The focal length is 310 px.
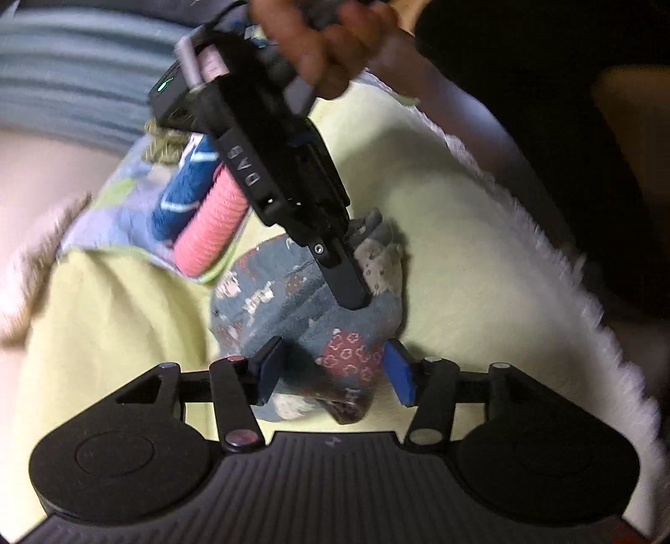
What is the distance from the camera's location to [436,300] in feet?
0.538

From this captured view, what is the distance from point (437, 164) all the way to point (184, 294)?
0.640 meters

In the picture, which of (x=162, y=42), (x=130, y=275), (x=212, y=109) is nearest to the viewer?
(x=212, y=109)

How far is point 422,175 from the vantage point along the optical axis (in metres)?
0.228

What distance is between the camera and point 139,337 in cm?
53.3

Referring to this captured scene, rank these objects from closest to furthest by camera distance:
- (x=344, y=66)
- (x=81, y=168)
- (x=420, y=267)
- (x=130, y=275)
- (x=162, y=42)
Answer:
1. (x=344, y=66)
2. (x=420, y=267)
3. (x=130, y=275)
4. (x=162, y=42)
5. (x=81, y=168)

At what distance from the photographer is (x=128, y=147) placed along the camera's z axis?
1.217 m

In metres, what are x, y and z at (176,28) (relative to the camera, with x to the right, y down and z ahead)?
(-0.674, -1.030, 0.881)

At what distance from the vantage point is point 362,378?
0.519ft

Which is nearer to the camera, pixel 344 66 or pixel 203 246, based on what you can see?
pixel 344 66

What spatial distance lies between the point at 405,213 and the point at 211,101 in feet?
0.484

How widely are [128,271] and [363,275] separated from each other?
0.655m

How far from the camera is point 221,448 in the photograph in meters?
0.058

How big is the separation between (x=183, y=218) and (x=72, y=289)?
31.0 centimetres

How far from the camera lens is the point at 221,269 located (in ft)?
2.239

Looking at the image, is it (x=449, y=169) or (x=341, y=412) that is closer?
(x=341, y=412)

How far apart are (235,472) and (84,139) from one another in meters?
1.794

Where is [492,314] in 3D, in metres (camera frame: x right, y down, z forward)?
(0.076, 0.021, 0.140)

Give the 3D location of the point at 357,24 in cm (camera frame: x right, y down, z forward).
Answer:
(1.1, -13.1, 12.6)

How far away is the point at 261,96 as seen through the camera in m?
0.147

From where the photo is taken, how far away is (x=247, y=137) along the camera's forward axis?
127mm

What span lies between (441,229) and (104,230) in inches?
30.26

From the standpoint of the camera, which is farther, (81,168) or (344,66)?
(81,168)
